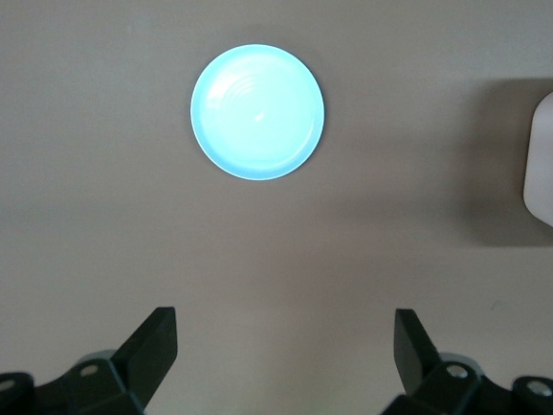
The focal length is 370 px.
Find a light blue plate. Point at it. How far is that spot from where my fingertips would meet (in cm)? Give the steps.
Where the fingertips would meet: pixel (284, 329), depth ≈ 16.4 cm
Light blue plate: pixel (257, 105), depth ≈ 52.4 cm
Ahead = object depth − fingertip depth = 52.4 − 16.4 = 36.0 cm
Right of the fingertips ≈ -6.1 cm
Down from the fingertips ≈ -18.0 cm
Total distance = √(ahead² + right² + down²) = √(36.0² + (-6.1)² + (-18.0)²) = 40.7 cm
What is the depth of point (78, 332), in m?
0.598
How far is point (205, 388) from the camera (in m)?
0.628
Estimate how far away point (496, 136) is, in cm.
54.9
